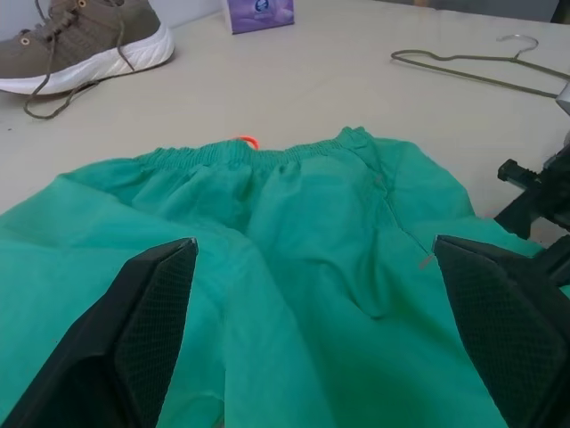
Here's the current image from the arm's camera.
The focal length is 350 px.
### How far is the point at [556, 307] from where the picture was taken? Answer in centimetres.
Around 6.2 cm.

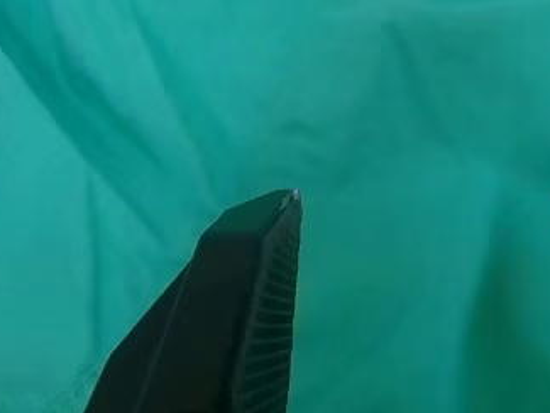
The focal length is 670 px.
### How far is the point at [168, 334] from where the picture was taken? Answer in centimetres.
Around 7.0 cm.

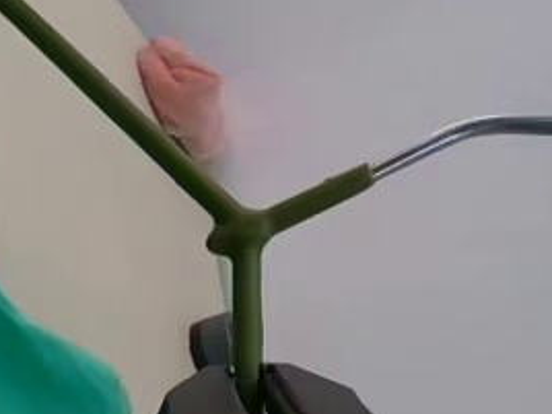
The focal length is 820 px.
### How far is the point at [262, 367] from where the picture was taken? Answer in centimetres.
Around 9.5 cm.

